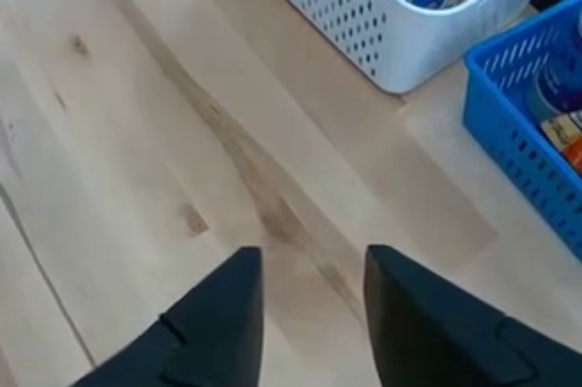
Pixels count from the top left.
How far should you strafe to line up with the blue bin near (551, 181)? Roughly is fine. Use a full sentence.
Lining my fingers up with the blue bin near (551, 181) takes a sideways move of 13 centimetres right.
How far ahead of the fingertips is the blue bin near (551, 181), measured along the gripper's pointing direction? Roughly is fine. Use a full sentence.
The approach-axis offset between the TCP and the blue bin near (551, 181) is 18 centimetres.
